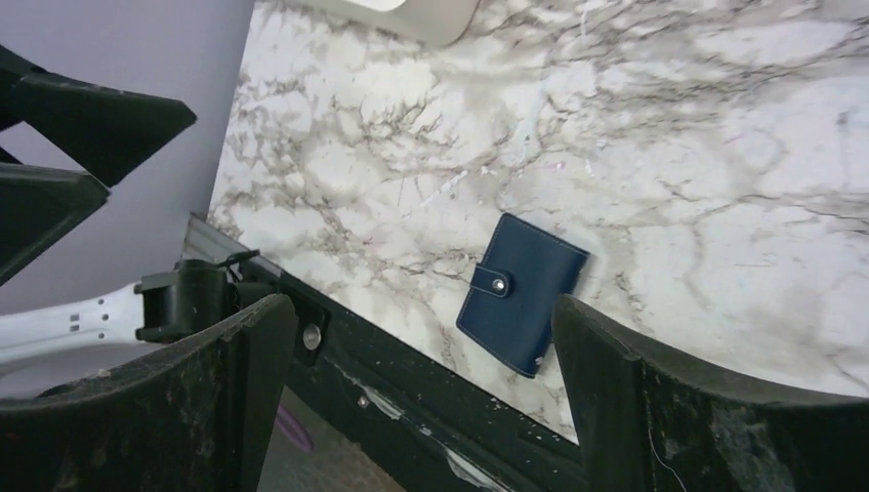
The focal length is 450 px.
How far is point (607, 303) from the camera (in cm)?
31.4
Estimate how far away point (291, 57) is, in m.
0.580
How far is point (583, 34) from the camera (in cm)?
33.8
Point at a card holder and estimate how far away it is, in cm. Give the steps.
Position in the image: (526, 272)
Endpoints: (490, 353), (545, 233)
Span in pixels = √((545 − 490)² + (353 − 233)²) = 132 px
Actual span ≈ 10.2 cm
Distance = focal length × actual span / span in pixels = 450 × 10.2 / 132 = 34.8 cm
